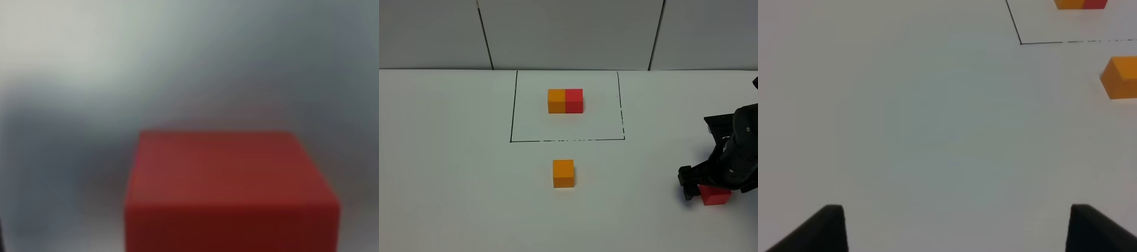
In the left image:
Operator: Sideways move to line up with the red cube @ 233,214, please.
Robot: Right 0.3cm
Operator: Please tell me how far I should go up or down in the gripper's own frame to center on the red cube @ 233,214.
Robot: Up 1.7cm
